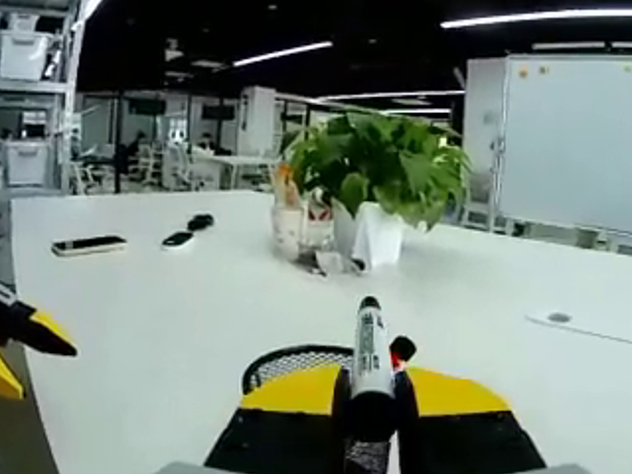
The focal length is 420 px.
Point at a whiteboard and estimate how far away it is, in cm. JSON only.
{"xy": [599, 129], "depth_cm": 121.3}
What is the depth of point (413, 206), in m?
0.76
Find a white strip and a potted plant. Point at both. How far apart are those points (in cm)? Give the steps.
White strip: pixel (559, 14), depth ≈ 373.1 cm
Potted plant: pixel (390, 172), depth ≈ 73.8 cm
Gap across the image ≈ 269.5 cm
Depth gap = 373.1 - 73.8 = 299.3 cm
Straight-line distance = sqrt(gap across the image^2 + depth gap^2) = sqrt(269.5^2 + 299.3^2) = 402.8 cm
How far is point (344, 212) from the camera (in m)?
0.83
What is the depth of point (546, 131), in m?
1.35
